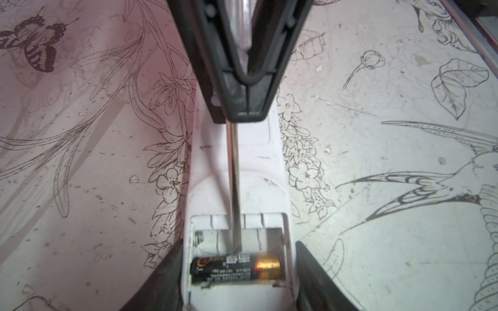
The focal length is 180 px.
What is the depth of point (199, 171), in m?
0.097
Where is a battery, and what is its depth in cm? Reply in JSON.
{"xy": [232, 268], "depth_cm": 8.4}
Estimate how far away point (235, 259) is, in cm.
8.5
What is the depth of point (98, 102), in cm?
13.7
